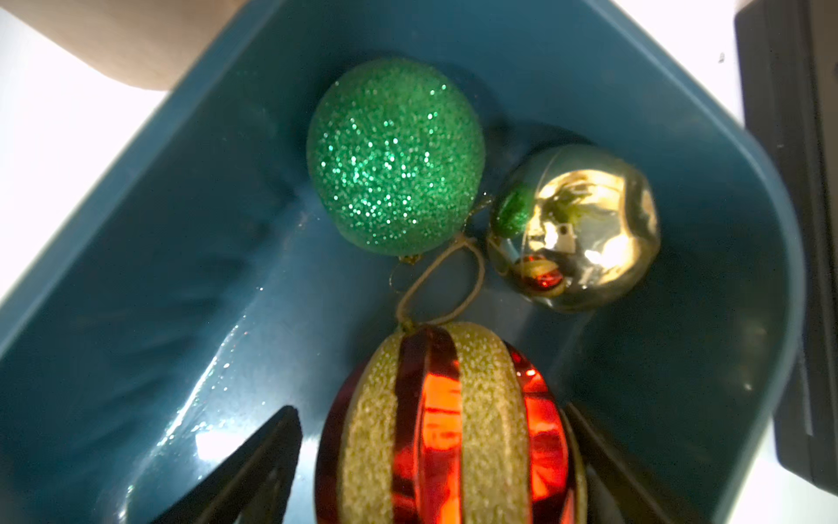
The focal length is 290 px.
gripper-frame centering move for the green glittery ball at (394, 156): 0.010m to the left, then 0.074m up
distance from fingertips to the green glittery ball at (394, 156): 0.080m
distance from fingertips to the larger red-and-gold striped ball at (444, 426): 0.028m
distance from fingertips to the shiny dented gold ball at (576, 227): 0.079m
